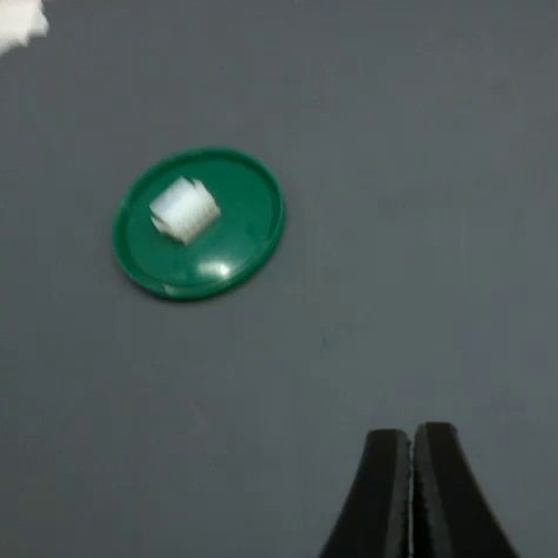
[INFO] the white terminal @ [183, 209] breadth: 3.1 cm.
[INFO] width (the green lid): 8.7 cm.
[INFO] the green lid depth: 35.7 cm.
